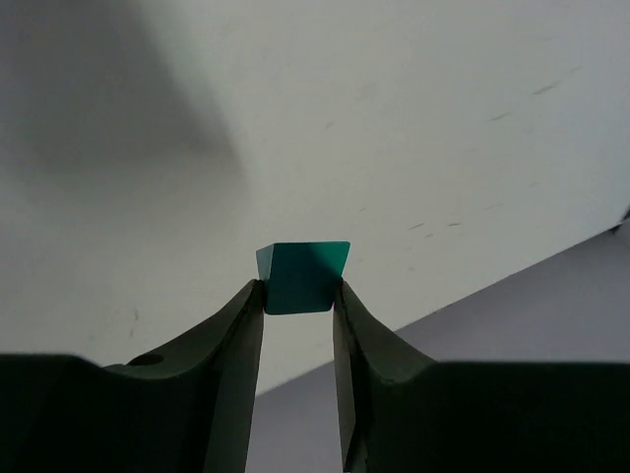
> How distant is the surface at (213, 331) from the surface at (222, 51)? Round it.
Around 13 centimeters.
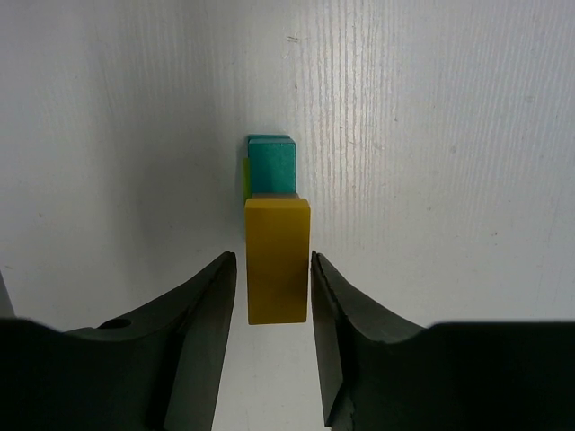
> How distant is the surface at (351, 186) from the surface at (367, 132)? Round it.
Around 4 centimeters.
